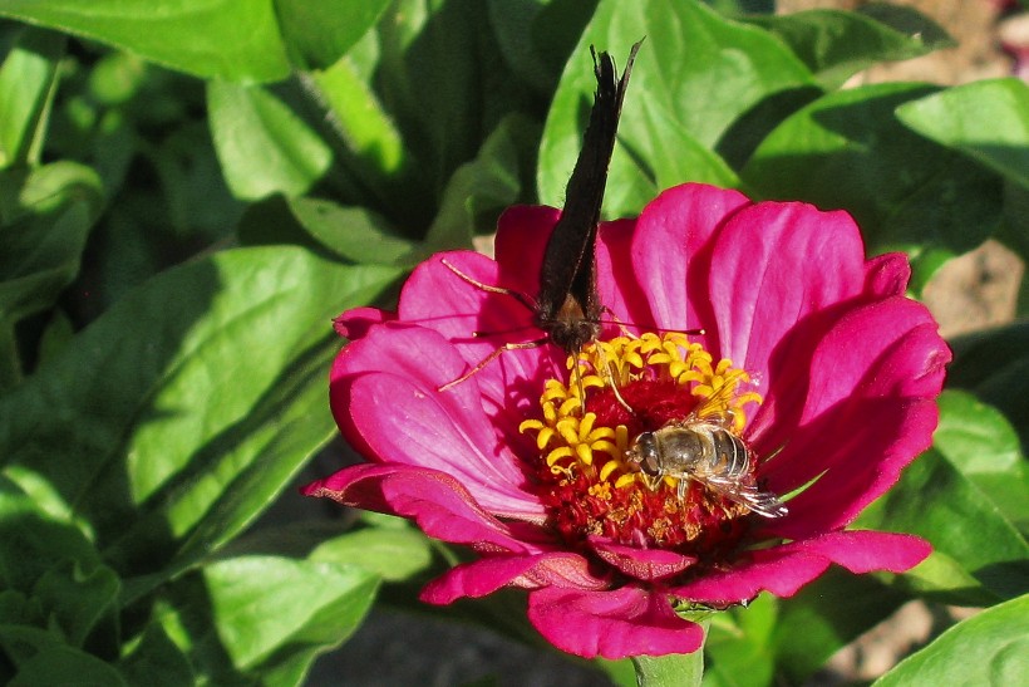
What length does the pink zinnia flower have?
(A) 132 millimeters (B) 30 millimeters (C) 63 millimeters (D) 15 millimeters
(C)
